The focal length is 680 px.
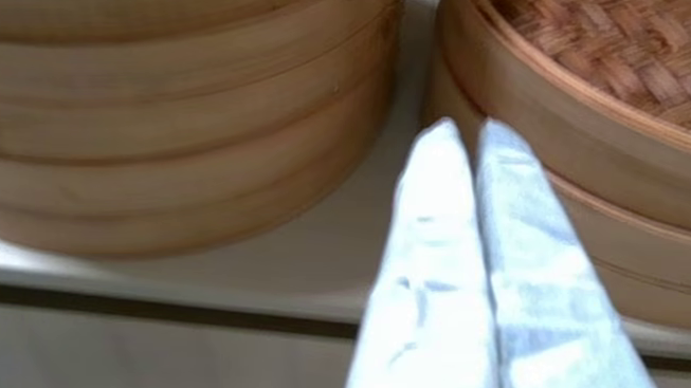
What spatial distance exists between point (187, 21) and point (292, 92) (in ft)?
0.210

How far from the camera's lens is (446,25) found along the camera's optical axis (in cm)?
34.2

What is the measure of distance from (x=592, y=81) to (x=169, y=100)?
0.175 metres

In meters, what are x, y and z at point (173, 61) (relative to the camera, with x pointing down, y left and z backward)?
(-0.050, 0.064, -0.259)

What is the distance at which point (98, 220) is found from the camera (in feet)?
1.057

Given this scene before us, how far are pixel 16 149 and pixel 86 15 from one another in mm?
82

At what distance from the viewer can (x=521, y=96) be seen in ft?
0.934

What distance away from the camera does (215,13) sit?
24.9 cm

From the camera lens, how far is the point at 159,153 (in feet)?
0.965

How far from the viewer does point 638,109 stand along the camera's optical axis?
27.2cm

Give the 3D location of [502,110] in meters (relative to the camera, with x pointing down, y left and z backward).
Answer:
(-0.037, -0.070, -0.298)

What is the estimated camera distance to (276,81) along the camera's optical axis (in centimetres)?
28.9

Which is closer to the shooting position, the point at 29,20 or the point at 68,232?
the point at 29,20

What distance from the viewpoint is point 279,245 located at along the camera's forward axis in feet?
1.163

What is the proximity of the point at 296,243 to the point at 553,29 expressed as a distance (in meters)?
0.166

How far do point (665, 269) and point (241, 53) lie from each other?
0.668 feet

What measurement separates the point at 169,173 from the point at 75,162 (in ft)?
0.123

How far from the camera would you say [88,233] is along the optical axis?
12.95 inches

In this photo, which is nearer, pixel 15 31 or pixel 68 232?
pixel 15 31

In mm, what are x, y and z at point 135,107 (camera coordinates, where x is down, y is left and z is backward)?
(-34, 81, -272)
